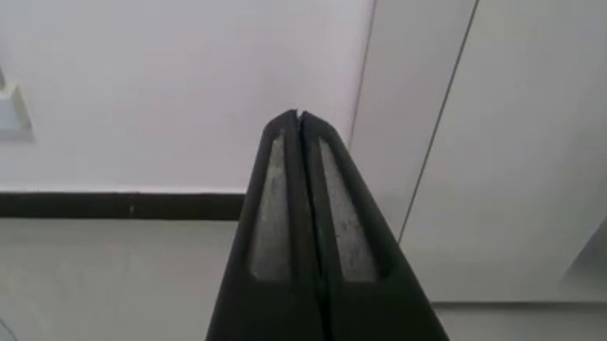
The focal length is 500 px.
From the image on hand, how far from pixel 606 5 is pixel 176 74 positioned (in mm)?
587

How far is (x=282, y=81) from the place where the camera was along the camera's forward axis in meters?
0.835

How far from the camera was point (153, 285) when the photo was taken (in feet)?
2.999

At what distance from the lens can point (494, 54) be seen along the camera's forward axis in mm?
504

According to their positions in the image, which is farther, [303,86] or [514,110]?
[303,86]

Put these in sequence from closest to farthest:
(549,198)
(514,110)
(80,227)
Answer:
(514,110)
(549,198)
(80,227)

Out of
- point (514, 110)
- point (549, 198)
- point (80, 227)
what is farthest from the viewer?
point (80, 227)

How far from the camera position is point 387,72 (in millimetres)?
692

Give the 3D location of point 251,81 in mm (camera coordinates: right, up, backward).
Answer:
(-90, 149, -827)

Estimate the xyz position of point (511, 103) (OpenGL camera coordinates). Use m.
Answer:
(0.221, 0.073, -0.551)

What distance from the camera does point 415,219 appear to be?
667 mm

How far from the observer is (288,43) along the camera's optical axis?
790 mm

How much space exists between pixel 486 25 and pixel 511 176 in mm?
225

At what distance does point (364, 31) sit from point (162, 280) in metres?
0.576

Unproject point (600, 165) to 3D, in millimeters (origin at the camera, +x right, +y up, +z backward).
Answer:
(361, 6, -640)

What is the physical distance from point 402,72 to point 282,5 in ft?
0.766

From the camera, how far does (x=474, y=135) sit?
577mm

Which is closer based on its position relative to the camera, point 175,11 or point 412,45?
point 412,45

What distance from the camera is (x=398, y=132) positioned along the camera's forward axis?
0.655 m

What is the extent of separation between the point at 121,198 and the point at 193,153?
177mm

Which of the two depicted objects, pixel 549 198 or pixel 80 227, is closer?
pixel 549 198

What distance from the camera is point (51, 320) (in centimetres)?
84.4

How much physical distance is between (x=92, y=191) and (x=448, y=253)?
65.4cm
